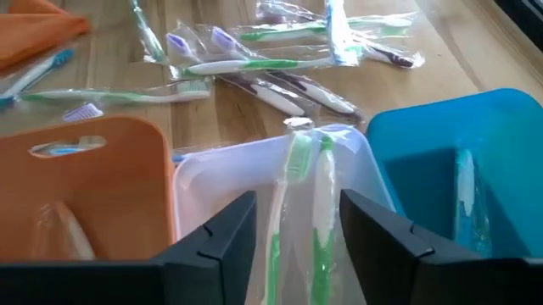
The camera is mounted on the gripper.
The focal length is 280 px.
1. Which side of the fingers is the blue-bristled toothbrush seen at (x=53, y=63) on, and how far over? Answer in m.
left: 0.255
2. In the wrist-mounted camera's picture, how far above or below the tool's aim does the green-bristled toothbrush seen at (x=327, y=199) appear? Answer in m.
down: 0.033
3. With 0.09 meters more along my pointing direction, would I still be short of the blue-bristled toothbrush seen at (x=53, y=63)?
yes
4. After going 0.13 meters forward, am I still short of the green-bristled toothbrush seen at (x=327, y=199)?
no
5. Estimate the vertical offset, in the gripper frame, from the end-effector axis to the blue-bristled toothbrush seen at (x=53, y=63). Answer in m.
up: 0.043
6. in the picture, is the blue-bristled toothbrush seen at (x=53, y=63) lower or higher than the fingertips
higher
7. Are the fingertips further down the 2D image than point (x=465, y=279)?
no
